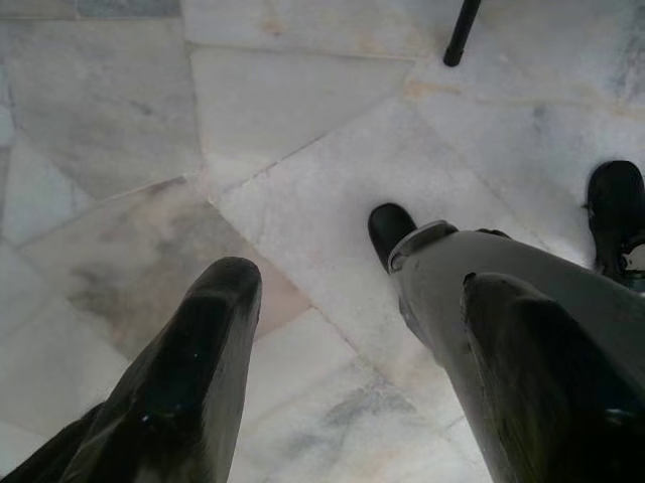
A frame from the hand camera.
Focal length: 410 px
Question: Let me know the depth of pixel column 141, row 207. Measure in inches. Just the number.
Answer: 25.9

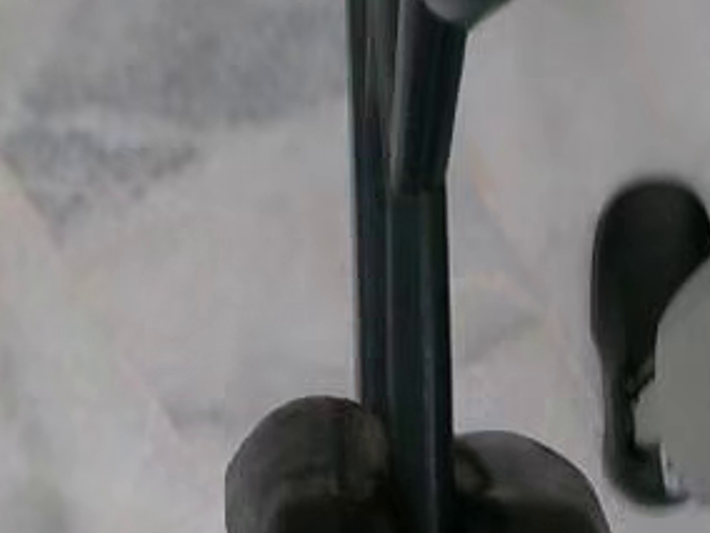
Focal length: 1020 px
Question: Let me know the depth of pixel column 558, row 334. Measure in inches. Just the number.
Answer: 24.4

